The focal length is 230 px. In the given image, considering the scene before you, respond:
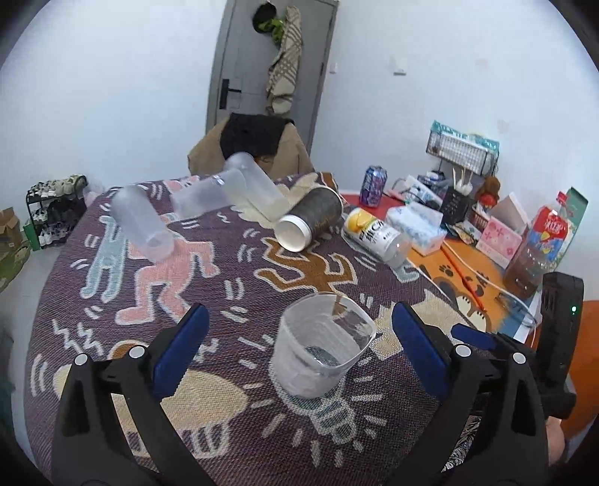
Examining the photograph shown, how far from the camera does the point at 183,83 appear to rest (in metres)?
1.20

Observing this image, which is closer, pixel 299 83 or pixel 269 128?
pixel 269 128

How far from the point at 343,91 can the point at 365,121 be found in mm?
374

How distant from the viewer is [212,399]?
172 mm

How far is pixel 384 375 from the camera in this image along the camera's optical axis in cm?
22.3

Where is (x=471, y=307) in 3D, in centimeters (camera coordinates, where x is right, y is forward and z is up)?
(33.9, 34.7, -13.3)

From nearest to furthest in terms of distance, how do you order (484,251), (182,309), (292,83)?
1. (182,309)
2. (484,251)
3. (292,83)

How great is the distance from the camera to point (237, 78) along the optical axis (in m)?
1.34

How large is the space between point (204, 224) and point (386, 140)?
111.9cm

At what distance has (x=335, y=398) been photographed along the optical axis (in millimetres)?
197

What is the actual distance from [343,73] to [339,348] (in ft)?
5.84

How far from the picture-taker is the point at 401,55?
2.869 ft

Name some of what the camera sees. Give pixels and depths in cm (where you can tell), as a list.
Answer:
- soda can (373, 181): 60.8 cm
- plastic bottle (376, 236): 39.9 cm
- tissue pack (419, 228): 47.1 cm
- dark paper cup (313, 221): 38.7 cm
- clear plastic cup (322, 348)
- orange mat (468, 275): 44.0 cm

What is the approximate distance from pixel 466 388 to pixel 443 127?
97.2 centimetres

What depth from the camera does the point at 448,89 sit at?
0.71 meters

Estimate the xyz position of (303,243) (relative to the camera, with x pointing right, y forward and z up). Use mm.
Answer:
(7, 377, -7)

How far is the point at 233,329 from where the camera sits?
0.25 meters

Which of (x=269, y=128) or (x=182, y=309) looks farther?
(x=269, y=128)
